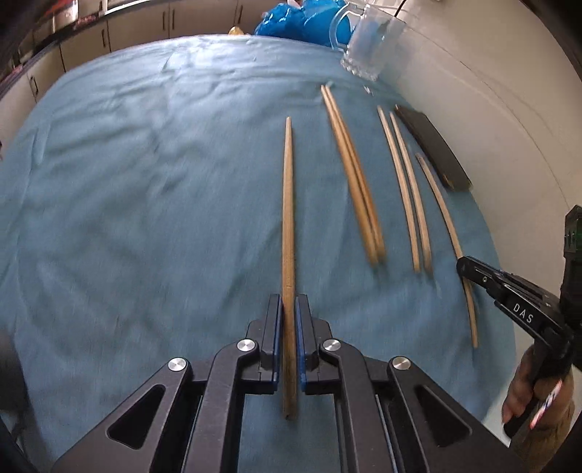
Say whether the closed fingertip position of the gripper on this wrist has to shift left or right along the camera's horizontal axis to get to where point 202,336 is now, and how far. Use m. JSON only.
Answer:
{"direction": "left", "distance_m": 0.047}

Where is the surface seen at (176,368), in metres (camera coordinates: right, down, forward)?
(-0.040, 0.045, 0.064)

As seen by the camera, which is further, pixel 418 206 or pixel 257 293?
pixel 418 206

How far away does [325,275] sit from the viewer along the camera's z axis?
142 mm

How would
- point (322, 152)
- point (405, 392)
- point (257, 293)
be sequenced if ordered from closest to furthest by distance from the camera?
point (405, 392), point (257, 293), point (322, 152)

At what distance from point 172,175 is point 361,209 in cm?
14.6

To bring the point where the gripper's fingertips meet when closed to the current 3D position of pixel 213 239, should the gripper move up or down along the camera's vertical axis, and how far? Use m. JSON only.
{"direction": "up", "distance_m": 0.037}

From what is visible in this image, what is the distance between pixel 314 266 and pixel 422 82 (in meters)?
0.554

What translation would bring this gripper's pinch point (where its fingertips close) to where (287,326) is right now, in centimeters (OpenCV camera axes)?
(0.0, 1.2, -1.1)

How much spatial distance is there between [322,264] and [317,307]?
2.8 cm

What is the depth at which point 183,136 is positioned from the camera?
157 mm

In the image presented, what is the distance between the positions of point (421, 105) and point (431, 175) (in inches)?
13.10

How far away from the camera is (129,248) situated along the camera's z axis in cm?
11.4

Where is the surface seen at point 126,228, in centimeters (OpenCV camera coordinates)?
(-10.6, -1.0, 11.8)

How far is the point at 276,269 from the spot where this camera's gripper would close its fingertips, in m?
0.021

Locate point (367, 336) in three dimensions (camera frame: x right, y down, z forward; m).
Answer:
(0.052, 0.061, 0.131)

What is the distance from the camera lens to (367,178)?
191 mm

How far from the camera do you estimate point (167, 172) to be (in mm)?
141

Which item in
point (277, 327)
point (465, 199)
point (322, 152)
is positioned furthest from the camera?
point (465, 199)

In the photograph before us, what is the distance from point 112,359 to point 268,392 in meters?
0.098

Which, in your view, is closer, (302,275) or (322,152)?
(302,275)

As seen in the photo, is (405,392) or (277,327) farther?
(277,327)

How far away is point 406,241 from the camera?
0.174 meters

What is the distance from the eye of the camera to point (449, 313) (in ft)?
0.509

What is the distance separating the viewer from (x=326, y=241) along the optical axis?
15.2 cm

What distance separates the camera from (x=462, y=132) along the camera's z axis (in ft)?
1.039

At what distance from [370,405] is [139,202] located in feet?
0.545
